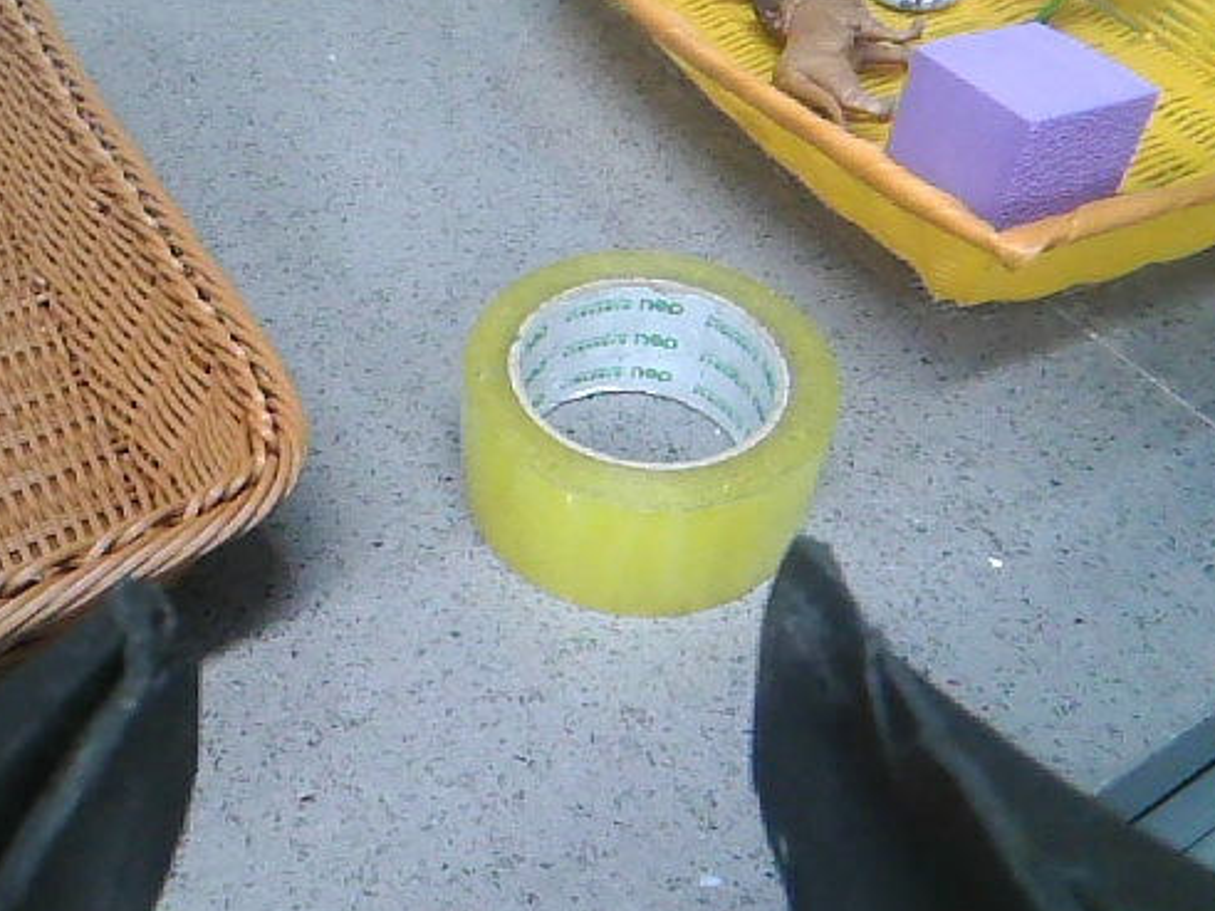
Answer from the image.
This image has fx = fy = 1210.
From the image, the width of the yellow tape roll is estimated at 10.3 cm.
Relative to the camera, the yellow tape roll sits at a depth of 32.7 cm.
